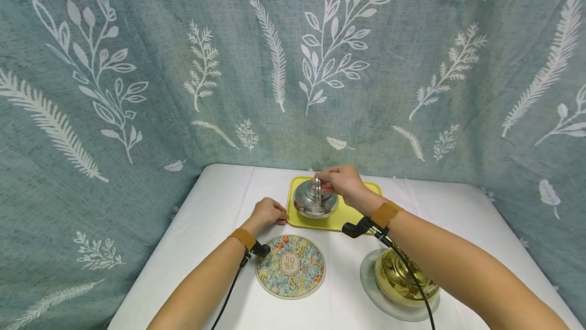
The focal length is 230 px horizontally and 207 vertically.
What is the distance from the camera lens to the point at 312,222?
0.673 meters

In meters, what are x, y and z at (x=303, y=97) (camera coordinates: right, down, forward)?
(0.047, -0.204, 0.622)

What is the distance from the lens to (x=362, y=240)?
2.086 ft

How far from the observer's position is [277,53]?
545 mm

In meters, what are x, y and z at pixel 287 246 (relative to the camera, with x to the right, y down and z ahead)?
(0.003, 0.250, 0.619)

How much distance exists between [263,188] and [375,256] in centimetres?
40.8

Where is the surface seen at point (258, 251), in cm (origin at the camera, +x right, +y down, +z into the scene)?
(-6.8, 23.5, 55.1)

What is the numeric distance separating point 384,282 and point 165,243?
0.571 m

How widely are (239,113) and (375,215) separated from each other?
50.5 centimetres

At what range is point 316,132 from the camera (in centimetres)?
71.9

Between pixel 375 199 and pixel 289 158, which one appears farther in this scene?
pixel 289 158

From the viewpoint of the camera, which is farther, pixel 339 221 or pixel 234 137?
pixel 234 137

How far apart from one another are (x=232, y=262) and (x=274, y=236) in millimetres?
203

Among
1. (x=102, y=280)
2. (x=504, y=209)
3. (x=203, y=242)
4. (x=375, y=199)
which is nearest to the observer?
(x=375, y=199)

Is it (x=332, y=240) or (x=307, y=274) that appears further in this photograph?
(x=332, y=240)

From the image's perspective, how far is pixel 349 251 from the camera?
613 millimetres

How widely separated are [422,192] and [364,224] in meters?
0.470

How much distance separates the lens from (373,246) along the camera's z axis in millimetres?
620

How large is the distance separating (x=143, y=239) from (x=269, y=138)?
476 millimetres

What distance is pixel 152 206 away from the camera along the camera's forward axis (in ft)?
2.040

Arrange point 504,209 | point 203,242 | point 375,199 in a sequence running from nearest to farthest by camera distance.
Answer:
point 375,199, point 203,242, point 504,209

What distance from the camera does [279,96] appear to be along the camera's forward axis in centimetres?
64.4

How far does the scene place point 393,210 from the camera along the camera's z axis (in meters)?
0.404
